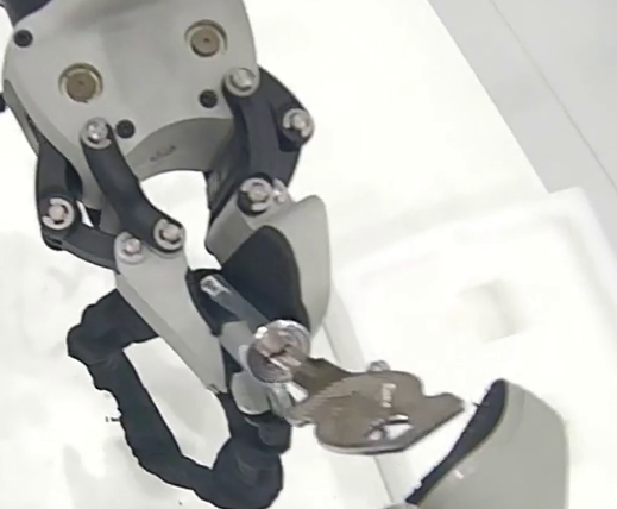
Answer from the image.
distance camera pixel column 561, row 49 146.4 cm
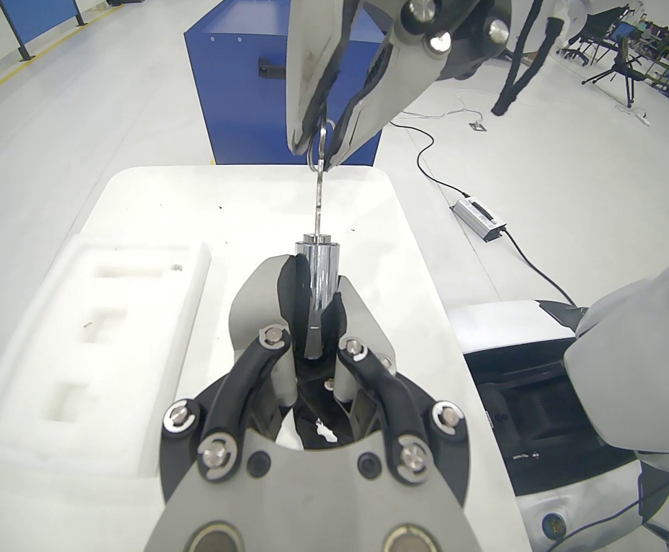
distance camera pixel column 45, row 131 157.2 cm
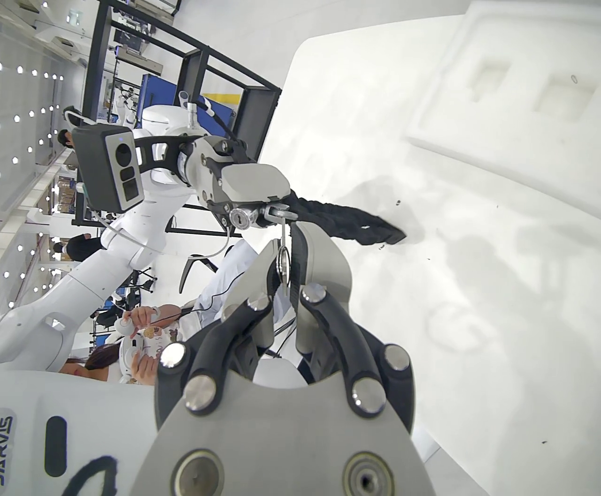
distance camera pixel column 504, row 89 25.9 cm
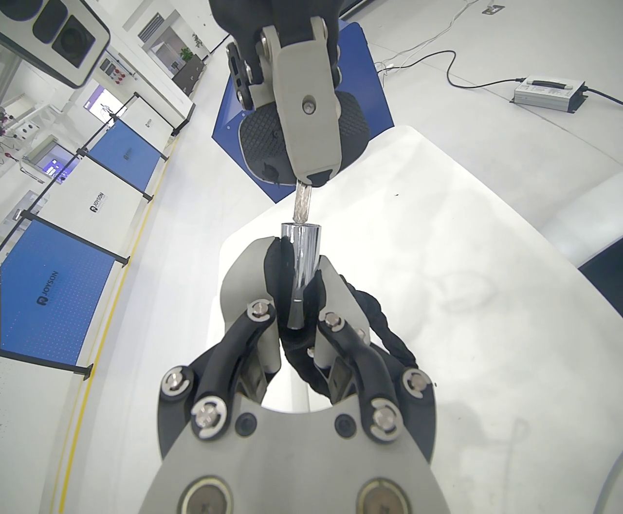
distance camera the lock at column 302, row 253 10.7 cm
